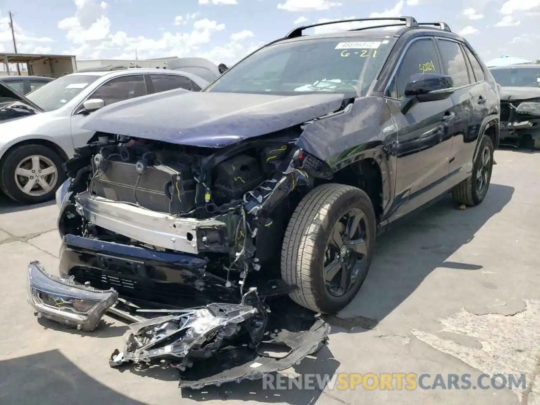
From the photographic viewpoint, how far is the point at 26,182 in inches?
231

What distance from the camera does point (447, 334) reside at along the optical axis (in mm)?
2893

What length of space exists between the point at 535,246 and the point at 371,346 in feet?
8.01

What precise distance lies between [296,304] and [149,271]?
37.2 inches

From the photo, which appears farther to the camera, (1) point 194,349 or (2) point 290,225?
(2) point 290,225

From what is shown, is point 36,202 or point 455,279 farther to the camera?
point 36,202

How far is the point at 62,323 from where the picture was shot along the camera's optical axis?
9.65ft

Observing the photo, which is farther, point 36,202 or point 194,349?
point 36,202

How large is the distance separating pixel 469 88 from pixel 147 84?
4.46 meters

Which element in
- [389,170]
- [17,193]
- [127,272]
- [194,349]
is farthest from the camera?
[17,193]

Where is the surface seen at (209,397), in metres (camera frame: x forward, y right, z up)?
(2.35, -0.31, -0.99)

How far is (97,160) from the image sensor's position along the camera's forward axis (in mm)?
3037

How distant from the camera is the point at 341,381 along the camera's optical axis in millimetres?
2461

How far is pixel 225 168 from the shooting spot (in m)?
2.60

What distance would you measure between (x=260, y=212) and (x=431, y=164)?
2.08m

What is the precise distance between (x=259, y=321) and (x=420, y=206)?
224cm

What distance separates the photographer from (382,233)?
361 centimetres

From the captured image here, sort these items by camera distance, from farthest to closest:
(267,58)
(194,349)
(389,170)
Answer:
1. (267,58)
2. (389,170)
3. (194,349)

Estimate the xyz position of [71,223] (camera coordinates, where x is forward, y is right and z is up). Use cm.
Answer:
(328, -141, -15)

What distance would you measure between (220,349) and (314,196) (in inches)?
41.4

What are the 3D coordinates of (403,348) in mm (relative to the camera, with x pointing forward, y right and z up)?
(2744, 790, -865)

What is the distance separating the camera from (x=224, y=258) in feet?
8.57

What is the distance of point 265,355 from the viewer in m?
2.44
